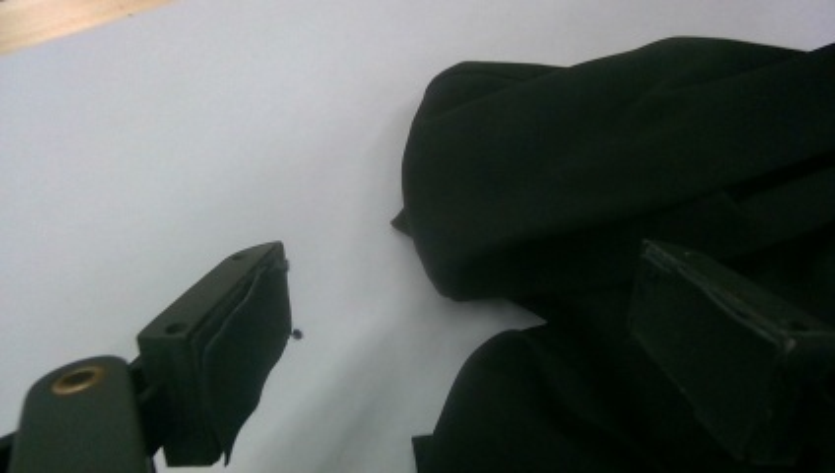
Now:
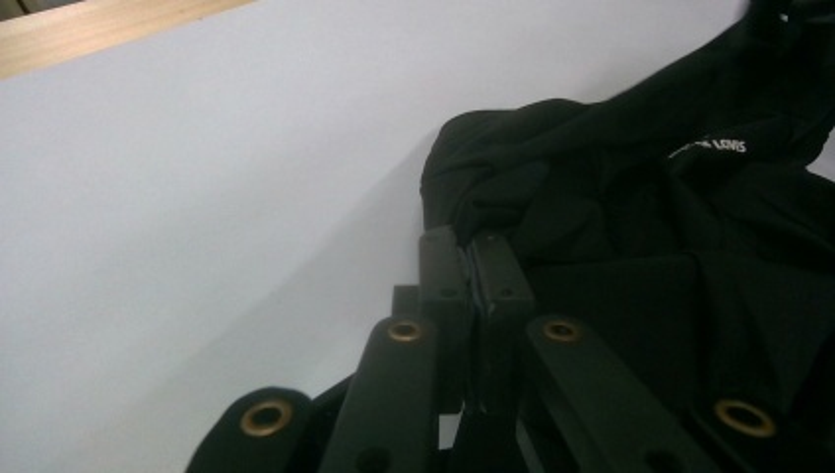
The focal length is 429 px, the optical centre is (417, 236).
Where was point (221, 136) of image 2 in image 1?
[140, 152]
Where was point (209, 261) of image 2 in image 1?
[106, 311]
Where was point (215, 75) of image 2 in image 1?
[142, 78]
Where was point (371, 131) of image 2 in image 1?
[321, 138]
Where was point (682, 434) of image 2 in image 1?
on the gripper
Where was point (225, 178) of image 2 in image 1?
[139, 203]
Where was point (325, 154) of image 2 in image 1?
[263, 169]
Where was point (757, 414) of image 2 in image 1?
on the gripper
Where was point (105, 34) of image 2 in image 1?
[28, 33]
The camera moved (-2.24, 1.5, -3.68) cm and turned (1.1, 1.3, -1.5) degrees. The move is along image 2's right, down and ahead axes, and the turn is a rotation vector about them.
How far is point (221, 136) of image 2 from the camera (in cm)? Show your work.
In image 1: (140, 152)
Lens distortion: small
Corrected for the turn = (140, 152) rotated by (-1.1, -1.3, 1.5) degrees = (129, 152)
Disparity in x = 129 - 221 = -92 px
Pixels from centre = 129 - 417 = -288 px
Depth = (focal length · move right - pixels from centre · move ahead) / disparity = (429 · (-2.24) - (-288) · (-3.68)) / (-92) = (-960.96 - 1059.84) / (-92) = -2020.8 / (-92) = 22.0 cm
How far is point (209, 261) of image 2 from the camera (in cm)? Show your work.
In image 1: (106, 311)
Lens distortion: small
Corrected for the turn = (106, 311) rotated by (-1.1, -1.3, 1.5) degrees = (88, 312)
Disparity in x = 88 - 209 = -121 px
Pixels from centre = 88 - 417 = -329 px
Depth = (focal length · move right - pixels from centre · move ahead) / disparity = (429 · (-2.24) - (-329) · (-3.68)) / (-121) = (-960.96 - 1210.72) / (-121) = -2171.68 / (-121) = 17.9 cm
